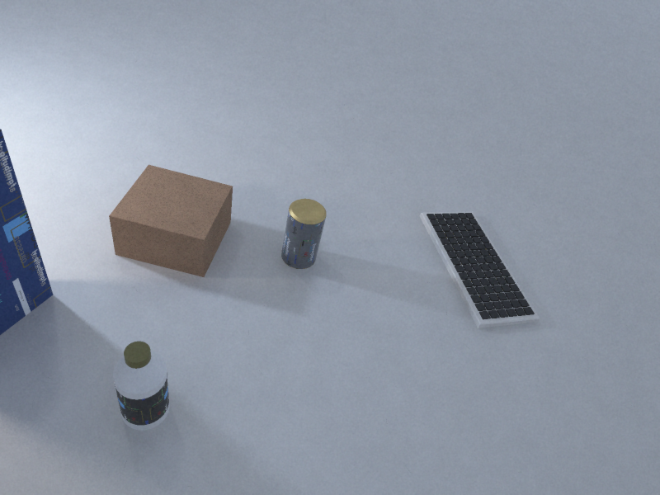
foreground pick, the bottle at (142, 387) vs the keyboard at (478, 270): the bottle
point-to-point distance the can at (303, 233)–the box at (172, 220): 22 cm
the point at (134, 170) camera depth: 105 cm
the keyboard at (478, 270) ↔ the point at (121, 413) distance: 68 cm
